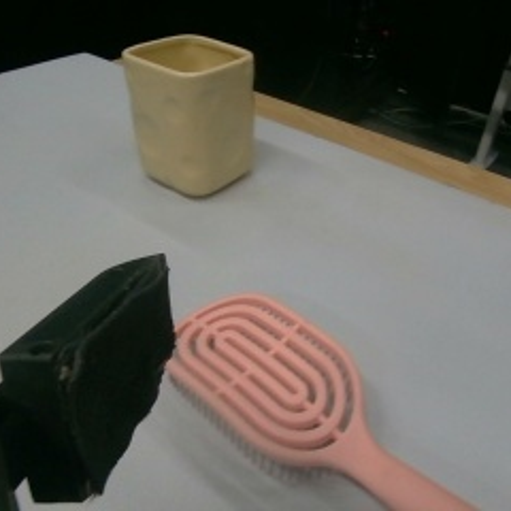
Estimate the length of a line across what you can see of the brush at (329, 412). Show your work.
Actual span: about 5.6 cm
Opposite edges: (287, 464), (359, 377)
Apparent span = sqrt((359 - 287)^2 + (464 - 377)^2) = 113 px
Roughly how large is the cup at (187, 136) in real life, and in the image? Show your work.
Actual span: about 13.7 cm
Opposite edges: (187, 35), (187, 194)
Apparent span = 194 - 35 = 159 px
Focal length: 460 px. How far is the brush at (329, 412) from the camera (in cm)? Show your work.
Depth = focal length * actual span / apparent span = 460 * 5.6 / 113 = 22.8 cm
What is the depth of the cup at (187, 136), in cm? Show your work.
Depth = focal length * actual span / apparent span = 460 * 13.7 / 159 = 39.6 cm
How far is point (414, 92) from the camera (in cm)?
188.5
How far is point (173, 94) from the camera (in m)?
0.341
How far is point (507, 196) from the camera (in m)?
0.487
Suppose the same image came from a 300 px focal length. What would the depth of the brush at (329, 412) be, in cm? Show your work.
Depth = focal length * actual span / apparent span = 300 * 5.6 / 113 = 14.9 cm
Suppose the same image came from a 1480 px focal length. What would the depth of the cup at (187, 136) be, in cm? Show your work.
Depth = focal length * actual span / apparent span = 1480 * 13.7 / 159 = 127.5 cm
